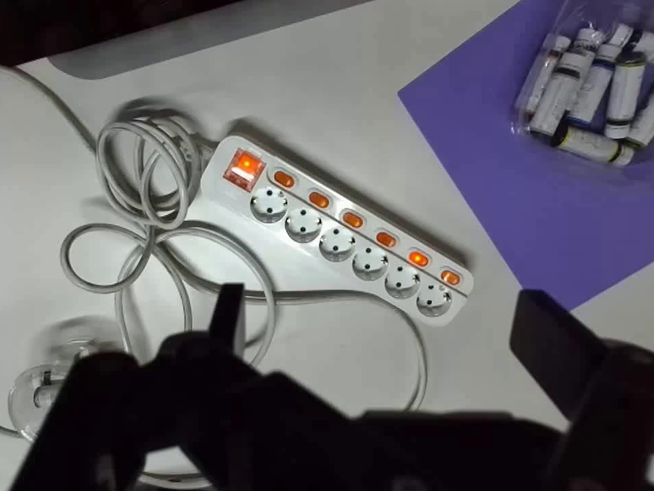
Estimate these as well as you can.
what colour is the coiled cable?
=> light grey or off-white
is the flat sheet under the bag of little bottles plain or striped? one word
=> Plain
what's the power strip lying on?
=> a white tabletop
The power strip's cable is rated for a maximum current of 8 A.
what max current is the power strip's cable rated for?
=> The power strip's cable is rated for a maximum of 8 A.
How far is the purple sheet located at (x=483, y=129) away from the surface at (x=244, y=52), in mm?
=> 264
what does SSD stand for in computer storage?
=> solid-state drive
